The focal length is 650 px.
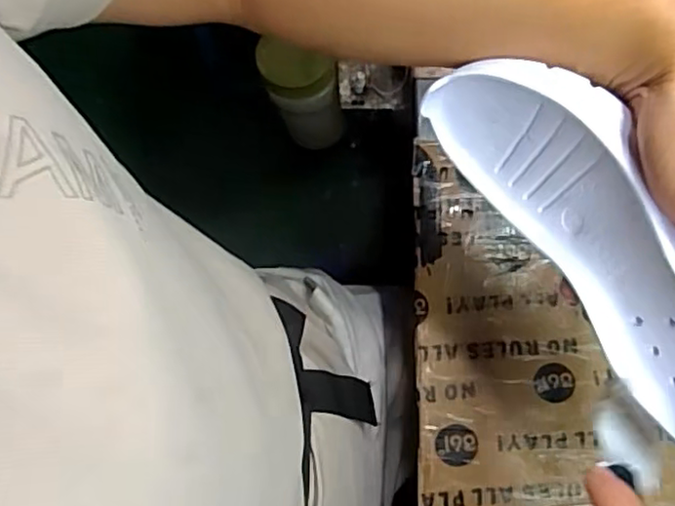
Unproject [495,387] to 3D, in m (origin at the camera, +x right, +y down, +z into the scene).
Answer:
(0.128, 0.109, 0.505)

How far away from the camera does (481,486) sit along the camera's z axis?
48.6 centimetres

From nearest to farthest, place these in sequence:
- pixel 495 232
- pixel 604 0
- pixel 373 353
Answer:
pixel 604 0
pixel 495 232
pixel 373 353

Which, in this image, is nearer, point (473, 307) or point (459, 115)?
point (459, 115)

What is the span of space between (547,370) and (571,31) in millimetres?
309

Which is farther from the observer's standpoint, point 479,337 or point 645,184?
point 479,337

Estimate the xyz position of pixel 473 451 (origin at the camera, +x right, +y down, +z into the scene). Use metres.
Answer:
(0.109, 0.158, 0.494)

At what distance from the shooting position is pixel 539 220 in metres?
0.343

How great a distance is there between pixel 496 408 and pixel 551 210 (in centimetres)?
22.2

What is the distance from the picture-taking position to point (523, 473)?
1.590ft

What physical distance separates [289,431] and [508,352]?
24.6 centimetres

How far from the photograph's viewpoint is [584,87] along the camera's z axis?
0.290 meters

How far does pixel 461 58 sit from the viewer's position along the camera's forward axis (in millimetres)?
318

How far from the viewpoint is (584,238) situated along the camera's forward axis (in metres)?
0.327

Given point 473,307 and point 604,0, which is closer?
point 604,0

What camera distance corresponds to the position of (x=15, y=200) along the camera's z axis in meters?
0.208

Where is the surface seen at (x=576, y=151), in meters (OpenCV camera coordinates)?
(0.116, -0.049, 0.304)

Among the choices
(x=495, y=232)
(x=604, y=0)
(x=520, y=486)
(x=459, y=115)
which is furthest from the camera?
(x=495, y=232)

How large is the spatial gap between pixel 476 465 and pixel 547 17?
0.346 meters

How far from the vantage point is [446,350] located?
0.519 meters

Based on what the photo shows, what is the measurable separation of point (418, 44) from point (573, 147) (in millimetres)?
89

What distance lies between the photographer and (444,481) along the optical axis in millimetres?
491

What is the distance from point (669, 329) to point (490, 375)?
8.88 inches
